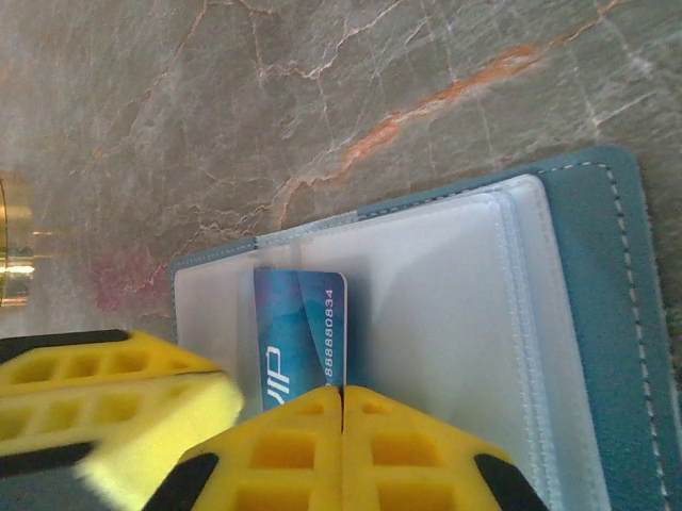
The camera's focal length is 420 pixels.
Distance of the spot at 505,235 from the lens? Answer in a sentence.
In this image, the depth of the spot at 505,235 is roughly 8.2 cm.
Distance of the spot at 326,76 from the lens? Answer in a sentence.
In this image, the depth of the spot at 326,76 is roughly 11.9 cm.
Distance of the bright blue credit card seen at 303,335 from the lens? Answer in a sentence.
In this image, the depth of the bright blue credit card seen at 303,335 is roughly 10.5 cm.
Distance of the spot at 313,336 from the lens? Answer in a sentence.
In this image, the depth of the spot at 313,336 is roughly 10.2 cm.
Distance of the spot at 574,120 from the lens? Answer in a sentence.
In this image, the depth of the spot at 574,120 is roughly 7.7 cm.
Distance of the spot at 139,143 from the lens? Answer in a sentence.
In this image, the depth of the spot at 139,143 is roughly 19.9 cm.
